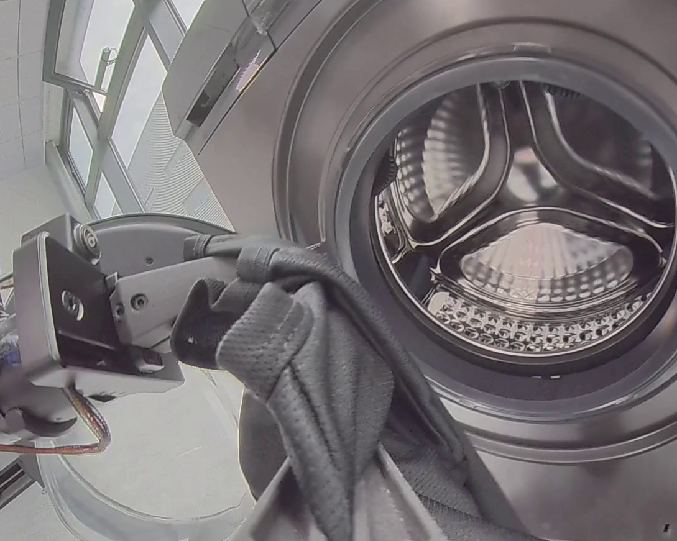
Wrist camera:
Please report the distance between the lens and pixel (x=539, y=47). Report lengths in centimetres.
Somewhere near 14.7 centimetres.

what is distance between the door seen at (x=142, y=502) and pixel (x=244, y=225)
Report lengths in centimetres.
They're about 38.7 centimetres apart.

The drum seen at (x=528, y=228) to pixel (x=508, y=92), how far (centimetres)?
About 21.2 centimetres.

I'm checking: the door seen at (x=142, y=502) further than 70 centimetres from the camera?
No

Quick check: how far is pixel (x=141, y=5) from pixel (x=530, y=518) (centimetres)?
My estimate is 226.1 centimetres.

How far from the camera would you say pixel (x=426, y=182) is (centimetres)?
It's roughly 54.8 centimetres from the lens.

